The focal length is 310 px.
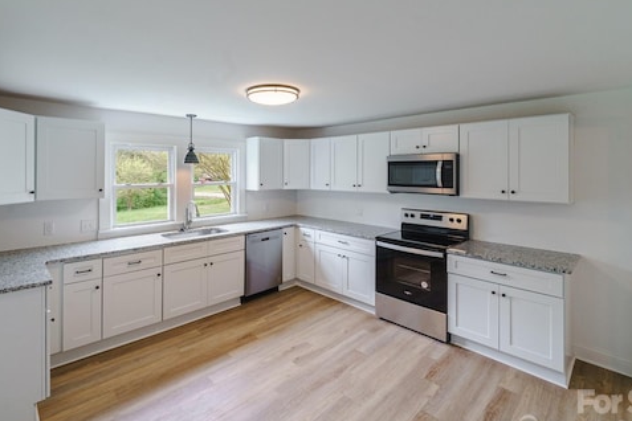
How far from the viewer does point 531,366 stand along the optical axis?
2855 mm

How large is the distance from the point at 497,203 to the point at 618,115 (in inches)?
44.5

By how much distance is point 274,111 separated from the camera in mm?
3397

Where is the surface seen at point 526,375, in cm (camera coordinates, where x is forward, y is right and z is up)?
(284, 168, -131)

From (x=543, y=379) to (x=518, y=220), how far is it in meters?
1.34

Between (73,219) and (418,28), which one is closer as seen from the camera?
(418,28)

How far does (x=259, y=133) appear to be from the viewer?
4.61 meters

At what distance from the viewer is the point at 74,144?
270 centimetres

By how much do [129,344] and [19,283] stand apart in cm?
137

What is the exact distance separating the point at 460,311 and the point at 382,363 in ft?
2.90

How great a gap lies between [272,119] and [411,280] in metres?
2.49

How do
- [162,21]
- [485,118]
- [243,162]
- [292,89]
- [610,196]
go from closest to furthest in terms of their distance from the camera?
1. [162,21]
2. [292,89]
3. [610,196]
4. [485,118]
5. [243,162]

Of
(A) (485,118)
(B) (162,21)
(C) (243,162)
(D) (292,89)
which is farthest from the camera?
(C) (243,162)

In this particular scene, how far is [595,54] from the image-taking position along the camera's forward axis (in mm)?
1922

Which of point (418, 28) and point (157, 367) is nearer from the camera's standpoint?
point (418, 28)

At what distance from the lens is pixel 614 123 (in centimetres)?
277

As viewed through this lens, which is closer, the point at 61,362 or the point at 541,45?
the point at 541,45

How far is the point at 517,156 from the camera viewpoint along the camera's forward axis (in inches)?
117

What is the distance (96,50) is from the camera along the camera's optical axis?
63.7 inches

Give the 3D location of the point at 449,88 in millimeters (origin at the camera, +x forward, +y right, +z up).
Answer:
(2598, 1074, 1015)

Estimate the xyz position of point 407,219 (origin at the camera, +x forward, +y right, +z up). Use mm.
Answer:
(3909, 1064, -79)

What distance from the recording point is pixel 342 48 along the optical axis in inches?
67.2

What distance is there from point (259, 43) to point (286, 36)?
168mm
